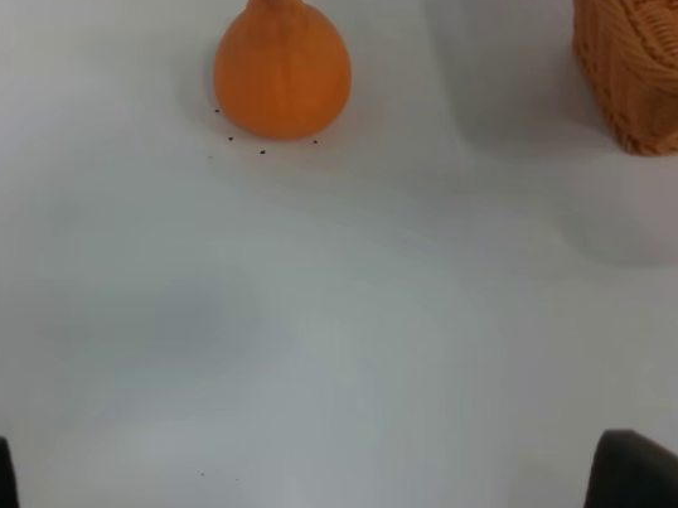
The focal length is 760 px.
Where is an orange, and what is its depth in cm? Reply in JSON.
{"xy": [284, 73], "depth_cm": 43.5}
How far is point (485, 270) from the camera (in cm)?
42.1
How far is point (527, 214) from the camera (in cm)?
43.9
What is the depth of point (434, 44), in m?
0.519
